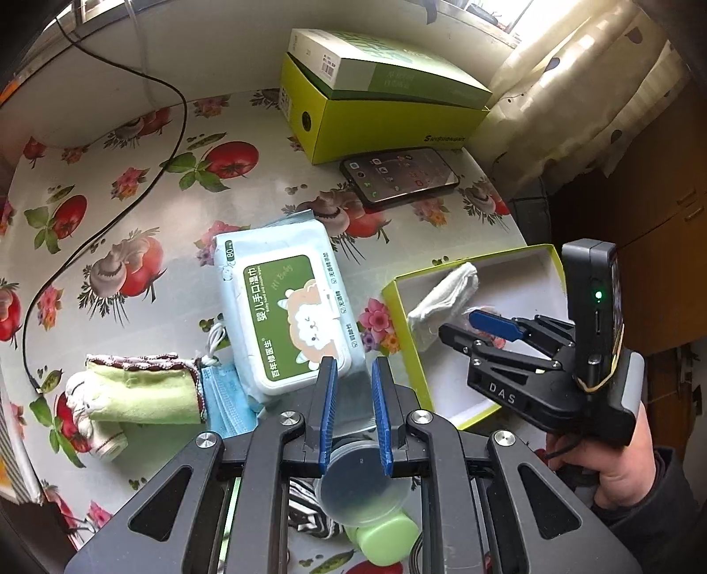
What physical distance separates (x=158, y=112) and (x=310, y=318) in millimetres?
402

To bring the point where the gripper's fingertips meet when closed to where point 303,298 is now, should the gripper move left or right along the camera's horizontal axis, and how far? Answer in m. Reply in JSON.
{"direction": "left", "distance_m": 0.032}

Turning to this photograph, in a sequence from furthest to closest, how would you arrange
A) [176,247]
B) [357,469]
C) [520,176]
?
1. [520,176]
2. [176,247]
3. [357,469]

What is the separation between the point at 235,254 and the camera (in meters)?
0.18

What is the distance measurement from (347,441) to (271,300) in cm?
12.3

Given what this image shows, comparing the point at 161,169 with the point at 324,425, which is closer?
the point at 324,425

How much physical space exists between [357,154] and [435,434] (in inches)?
12.94

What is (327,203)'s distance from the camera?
0.941 ft

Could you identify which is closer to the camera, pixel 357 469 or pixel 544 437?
pixel 357 469

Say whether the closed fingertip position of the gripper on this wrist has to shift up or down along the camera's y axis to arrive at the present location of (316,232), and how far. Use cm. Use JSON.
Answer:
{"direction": "up", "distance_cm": 8.5}

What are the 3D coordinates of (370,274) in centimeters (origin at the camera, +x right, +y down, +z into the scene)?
(1.9, -2.2, 27.3)

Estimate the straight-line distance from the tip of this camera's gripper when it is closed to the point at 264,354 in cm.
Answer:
6.3

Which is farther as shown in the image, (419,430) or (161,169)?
(161,169)

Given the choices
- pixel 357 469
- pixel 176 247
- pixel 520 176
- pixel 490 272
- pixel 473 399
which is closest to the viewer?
pixel 357 469

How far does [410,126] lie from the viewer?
0.29 m

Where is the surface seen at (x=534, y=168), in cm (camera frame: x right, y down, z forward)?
(35.0, -24.7, 39.1)

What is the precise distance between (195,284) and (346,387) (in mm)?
167

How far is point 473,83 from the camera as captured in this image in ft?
0.83

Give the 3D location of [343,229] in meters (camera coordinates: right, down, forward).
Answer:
(-0.009, -0.071, 0.282)

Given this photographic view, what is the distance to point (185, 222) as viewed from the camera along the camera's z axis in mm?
239

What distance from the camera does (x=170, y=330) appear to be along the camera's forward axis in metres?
0.21

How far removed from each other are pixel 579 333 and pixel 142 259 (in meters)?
0.36

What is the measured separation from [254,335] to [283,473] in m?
0.11

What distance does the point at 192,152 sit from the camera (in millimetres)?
266

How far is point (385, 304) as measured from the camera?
0.27 m

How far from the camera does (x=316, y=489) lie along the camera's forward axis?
14.9 centimetres

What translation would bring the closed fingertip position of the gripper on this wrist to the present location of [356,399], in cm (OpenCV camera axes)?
(0.4, 4.1, 6.0)
